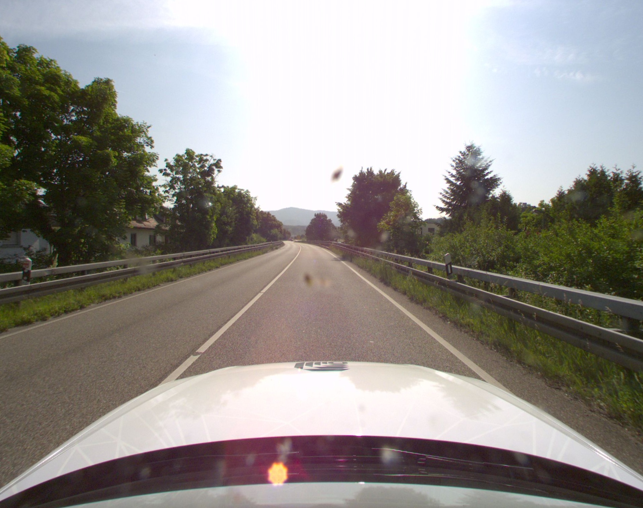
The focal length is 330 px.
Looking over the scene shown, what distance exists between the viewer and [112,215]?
1286cm

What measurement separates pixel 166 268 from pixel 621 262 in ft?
45.0

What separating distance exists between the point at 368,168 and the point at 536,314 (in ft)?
87.5

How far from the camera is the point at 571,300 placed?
396 cm

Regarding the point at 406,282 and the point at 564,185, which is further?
the point at 564,185

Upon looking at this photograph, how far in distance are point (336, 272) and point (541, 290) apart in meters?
11.0

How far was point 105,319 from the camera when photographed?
655 cm

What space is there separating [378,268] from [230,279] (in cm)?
586

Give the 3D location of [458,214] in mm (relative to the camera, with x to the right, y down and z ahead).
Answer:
(15609, -4465, 37305)

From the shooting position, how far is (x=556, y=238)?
21.7 ft

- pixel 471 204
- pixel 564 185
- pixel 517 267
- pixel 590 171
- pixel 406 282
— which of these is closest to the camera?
pixel 517 267

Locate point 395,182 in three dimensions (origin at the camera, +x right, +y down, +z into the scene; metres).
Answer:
(6.32, -6.11, 27.84)

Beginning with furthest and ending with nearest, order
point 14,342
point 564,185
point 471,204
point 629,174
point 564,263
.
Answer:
point 471,204, point 564,185, point 629,174, point 564,263, point 14,342

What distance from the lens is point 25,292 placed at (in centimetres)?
675

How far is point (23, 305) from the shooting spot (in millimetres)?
6945

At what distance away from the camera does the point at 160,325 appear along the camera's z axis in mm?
5946

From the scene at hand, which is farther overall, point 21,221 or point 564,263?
point 21,221

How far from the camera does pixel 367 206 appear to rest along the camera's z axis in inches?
1163

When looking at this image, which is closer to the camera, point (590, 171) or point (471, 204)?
point (590, 171)

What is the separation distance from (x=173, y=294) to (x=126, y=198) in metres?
6.03

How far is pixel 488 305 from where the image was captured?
5.45 meters

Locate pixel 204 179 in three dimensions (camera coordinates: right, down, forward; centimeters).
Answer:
(-865, -540, 2359)

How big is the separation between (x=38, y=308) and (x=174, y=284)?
513 cm
